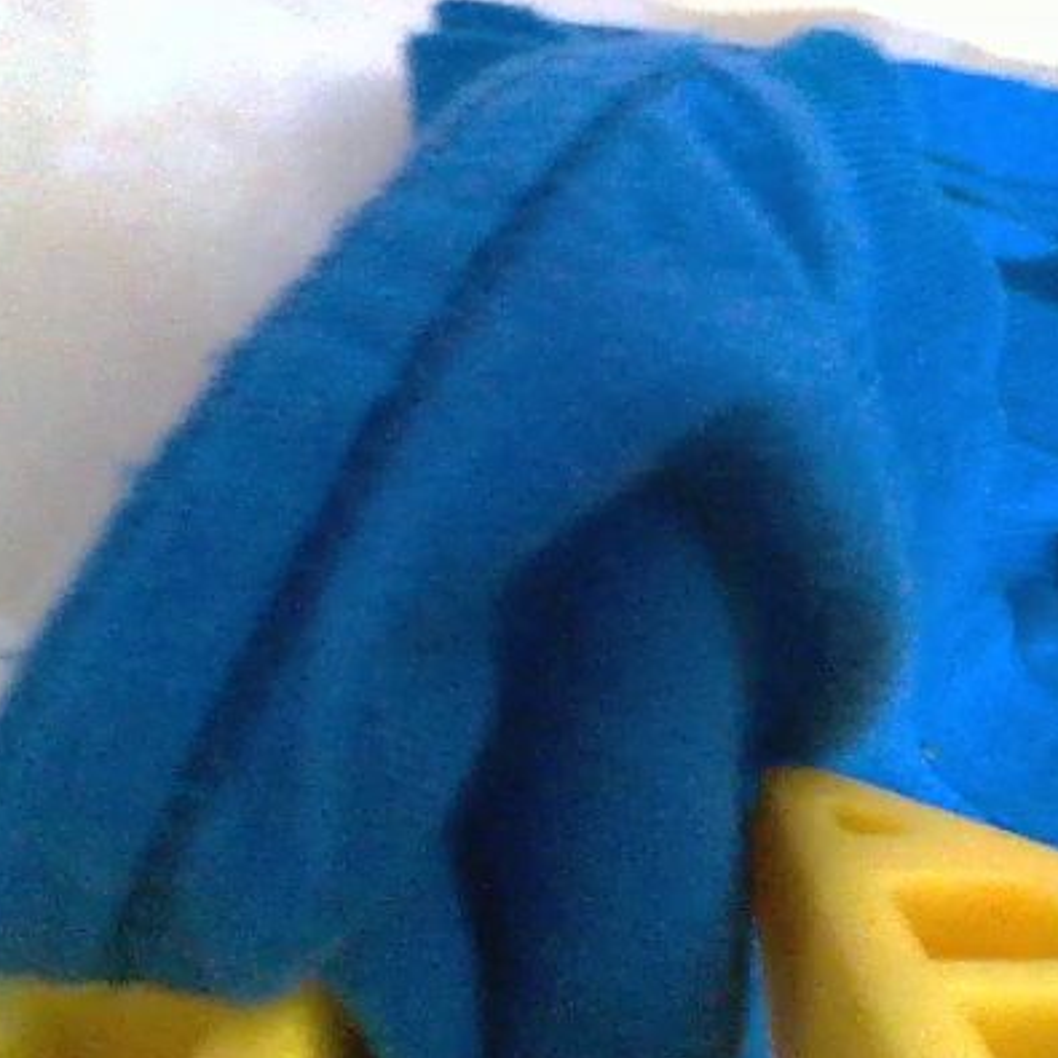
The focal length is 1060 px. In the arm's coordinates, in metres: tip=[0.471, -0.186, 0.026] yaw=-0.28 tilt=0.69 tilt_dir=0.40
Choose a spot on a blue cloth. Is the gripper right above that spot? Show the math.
Blue cloth: pixel (673, 451)
Where the gripper would land: (591, 816)
Offset right in the picture ≈ -0.007 m, ignoring height (the point only appears right of the landing spot because of the viewpoint)
Offset up in the picture ≈ 0.034 m
Picture right, in the arm's axes = (cos(yaw), sin(yaw)) = (cos(-0.28), sin(-0.28)) = (0.961, -0.276)
Picture up, in the arm's axes = (-sin(yaw), cos(yaw)) = (0.276, 0.961)
Move = offset right × picture right + offset up × picture up = -0.007 × (0.961, -0.276) + 0.034 × (0.276, 0.961) = (0.003, 0.035) m
New position = tip + move = (0.471, -0.186) + (0.003, 0.035) = (0.474, -0.151) m
Distance to move = √(0.003² + 0.035²) = 0.035 m
Lined up (within 0.02 m)? 0.035 ≥ 0.02, so no
